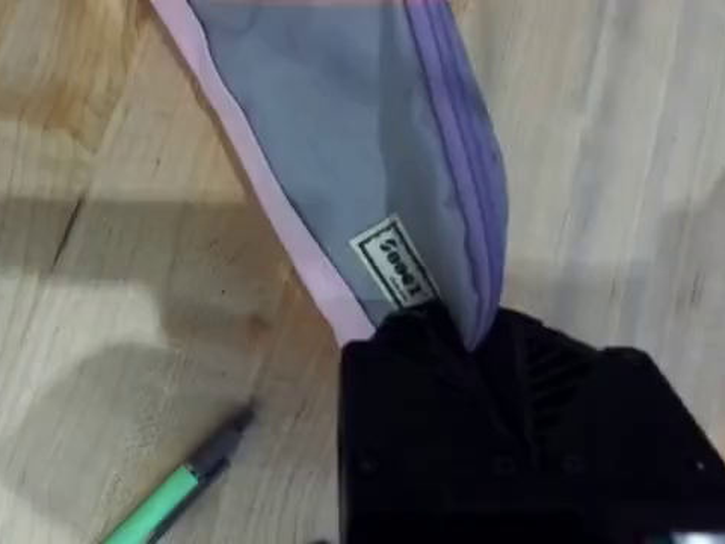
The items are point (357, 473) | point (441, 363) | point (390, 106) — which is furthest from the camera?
point (390, 106)

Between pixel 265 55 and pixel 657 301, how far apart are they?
0.883 feet

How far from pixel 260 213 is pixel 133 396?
0.306 ft

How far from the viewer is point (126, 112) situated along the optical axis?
0.22 m

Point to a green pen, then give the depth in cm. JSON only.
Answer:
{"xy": [169, 494], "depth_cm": 21.1}

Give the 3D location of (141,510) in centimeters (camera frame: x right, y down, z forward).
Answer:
(-8.6, 9.3, 20.8)

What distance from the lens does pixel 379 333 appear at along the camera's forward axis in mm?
170

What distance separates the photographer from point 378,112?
0.19 meters

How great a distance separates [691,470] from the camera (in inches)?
5.02

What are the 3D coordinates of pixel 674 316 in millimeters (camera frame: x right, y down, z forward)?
(185, 27, 340)

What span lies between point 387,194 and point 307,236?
1.58 inches

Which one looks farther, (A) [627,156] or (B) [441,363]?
(A) [627,156]

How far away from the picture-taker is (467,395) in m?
0.14

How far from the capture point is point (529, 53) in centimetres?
31.0

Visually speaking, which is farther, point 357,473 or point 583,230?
point 583,230

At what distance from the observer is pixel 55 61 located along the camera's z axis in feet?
0.70

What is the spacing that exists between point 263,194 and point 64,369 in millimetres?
104

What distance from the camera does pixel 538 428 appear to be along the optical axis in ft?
0.45

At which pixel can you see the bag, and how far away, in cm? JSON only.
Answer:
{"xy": [361, 151], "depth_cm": 20.2}
